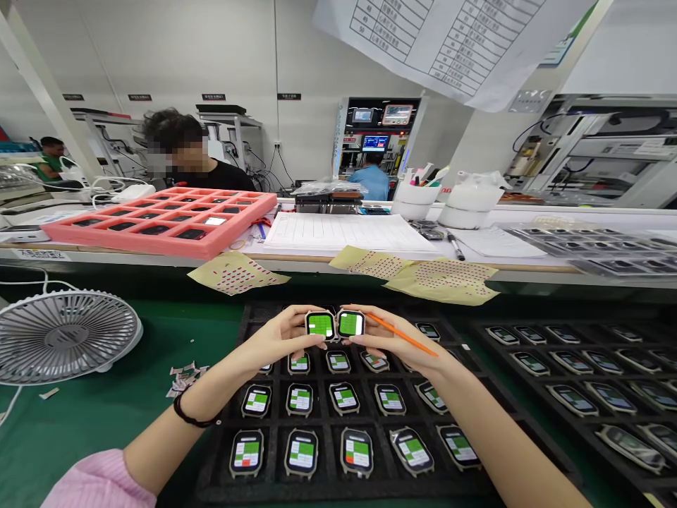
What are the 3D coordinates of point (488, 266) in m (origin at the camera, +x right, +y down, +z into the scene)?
(0.238, 0.027, 0.414)

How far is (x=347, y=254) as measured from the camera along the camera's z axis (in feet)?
1.18

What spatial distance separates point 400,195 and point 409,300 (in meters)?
0.34

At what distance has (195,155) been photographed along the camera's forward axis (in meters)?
1.01

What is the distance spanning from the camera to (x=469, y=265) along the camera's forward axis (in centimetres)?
40.9

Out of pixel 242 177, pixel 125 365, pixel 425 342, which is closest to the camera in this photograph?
pixel 425 342

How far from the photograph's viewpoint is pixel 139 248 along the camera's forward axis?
0.31m

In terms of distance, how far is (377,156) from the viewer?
2.36 meters

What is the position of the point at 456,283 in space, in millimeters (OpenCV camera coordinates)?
(200, 67, 434)

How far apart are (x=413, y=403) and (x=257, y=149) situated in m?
3.37

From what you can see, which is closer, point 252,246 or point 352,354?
point 252,246

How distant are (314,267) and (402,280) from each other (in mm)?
157

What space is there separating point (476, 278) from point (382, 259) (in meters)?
0.17

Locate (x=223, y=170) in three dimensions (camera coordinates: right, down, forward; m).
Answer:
(-0.557, -0.539, 1.017)

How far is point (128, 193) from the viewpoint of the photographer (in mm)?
524

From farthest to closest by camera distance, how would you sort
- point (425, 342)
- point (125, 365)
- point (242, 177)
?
point (242, 177), point (125, 365), point (425, 342)

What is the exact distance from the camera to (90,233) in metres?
0.29

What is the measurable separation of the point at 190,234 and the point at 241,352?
25.7 centimetres

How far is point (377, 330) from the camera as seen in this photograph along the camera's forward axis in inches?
12.91

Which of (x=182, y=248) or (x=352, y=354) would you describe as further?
(x=352, y=354)

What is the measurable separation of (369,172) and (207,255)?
7.794ft

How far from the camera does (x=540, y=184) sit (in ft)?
4.66
